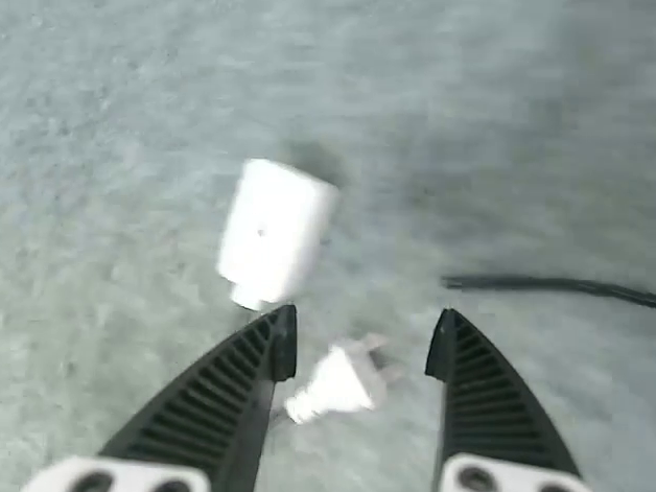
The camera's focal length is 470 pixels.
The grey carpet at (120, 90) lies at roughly 245 mm from the camera.
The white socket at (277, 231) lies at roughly 175 mm from the camera.
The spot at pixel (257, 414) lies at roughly 98 mm from the camera.
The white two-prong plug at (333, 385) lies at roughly 174 mm from the camera.
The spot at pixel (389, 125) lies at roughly 191 mm from the camera.
